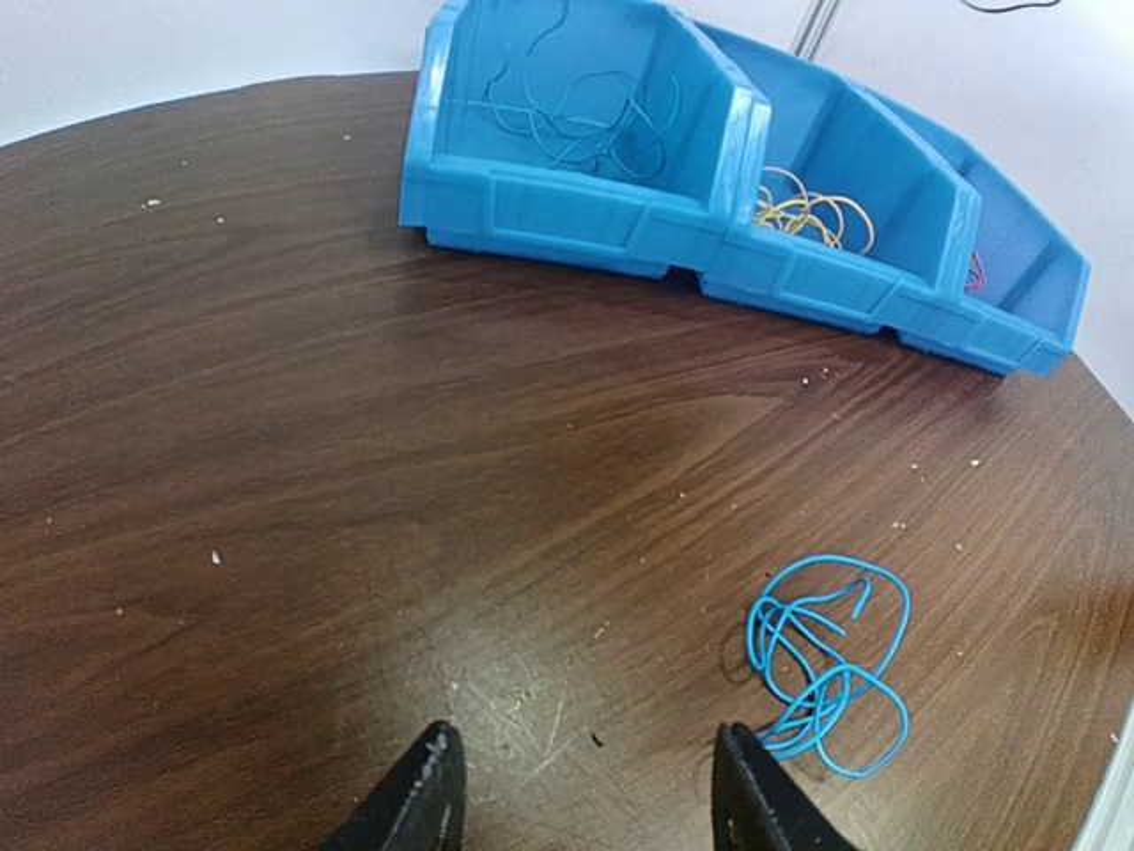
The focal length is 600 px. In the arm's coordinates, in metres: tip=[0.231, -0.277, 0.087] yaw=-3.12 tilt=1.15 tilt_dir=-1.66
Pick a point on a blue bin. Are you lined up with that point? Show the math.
Blue bin: pixel (589, 133)
Going straight down, the gripper lands at: (518, 798)
Offset right in the picture ≈ 0.013 m
Offset up in the picture ≈ 0.430 m
Picture right, in the arm's axes = (cos(yaw), sin(yaw)) = (cos(-3.12), sin(-3.12)) = (-1.000, -0.022)
Picture up, in the arm's axes = (-sin(yaw), cos(yaw)) = (0.022, -1.000)
Move = offset right × picture right + offset up × picture up = 0.013 × (-1.000, -0.022) + 0.430 × (0.022, -1.000) = (-0.004, -0.430) m
New position = tip + move = (0.231, -0.277) + (-0.004, -0.430) = (0.227, -0.707) m
Length of the move = √((-0.004)² + (-0.430)²) = 0.430 m
Lined up (within 0.02 m)? 0.430 ≥ 0.02, so no
